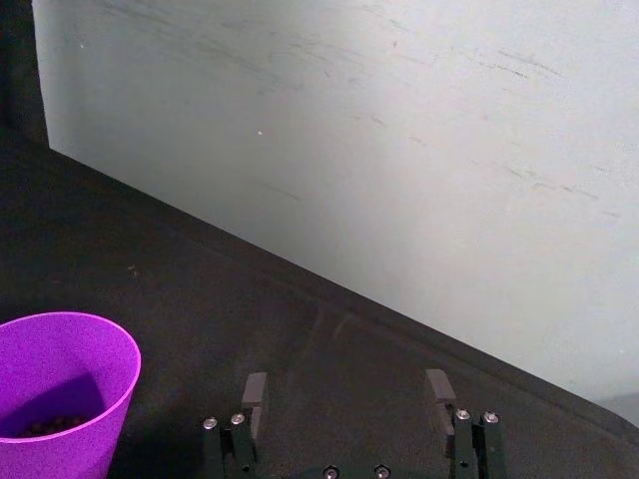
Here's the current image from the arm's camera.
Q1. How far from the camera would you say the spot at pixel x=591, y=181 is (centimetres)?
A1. 56.7 centimeters.

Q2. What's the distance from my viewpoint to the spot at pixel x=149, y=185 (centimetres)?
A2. 82.6 centimeters.

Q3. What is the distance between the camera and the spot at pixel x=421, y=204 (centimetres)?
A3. 65.7 centimeters.

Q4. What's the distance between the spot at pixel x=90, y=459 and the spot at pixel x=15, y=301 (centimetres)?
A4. 18.6 centimeters.

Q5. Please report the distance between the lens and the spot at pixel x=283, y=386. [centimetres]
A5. 28.4 centimeters.

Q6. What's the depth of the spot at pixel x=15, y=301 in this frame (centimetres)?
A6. 28.2 centimeters.

